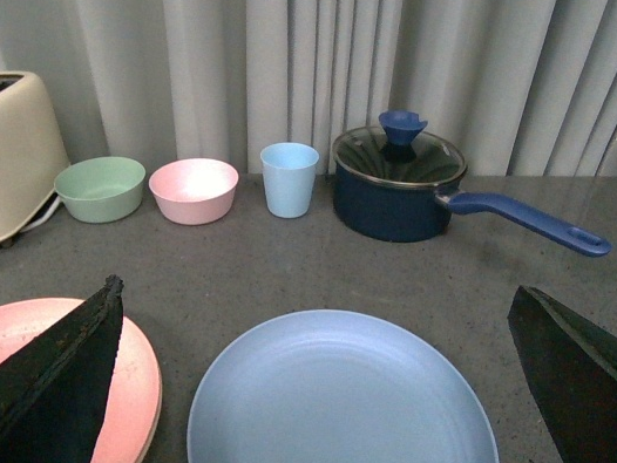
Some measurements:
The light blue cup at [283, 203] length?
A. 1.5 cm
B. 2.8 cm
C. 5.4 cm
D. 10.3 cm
D. 10.3 cm

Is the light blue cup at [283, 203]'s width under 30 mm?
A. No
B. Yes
A. No

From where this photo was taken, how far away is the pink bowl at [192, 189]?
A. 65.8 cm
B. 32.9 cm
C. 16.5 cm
A. 65.8 cm

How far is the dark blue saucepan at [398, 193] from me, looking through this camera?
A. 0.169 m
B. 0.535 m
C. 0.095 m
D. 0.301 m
B. 0.535 m

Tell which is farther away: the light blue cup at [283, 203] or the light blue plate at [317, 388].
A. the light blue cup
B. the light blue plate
A. the light blue cup

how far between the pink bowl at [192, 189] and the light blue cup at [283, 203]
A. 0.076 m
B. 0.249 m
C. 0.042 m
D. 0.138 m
D. 0.138 m

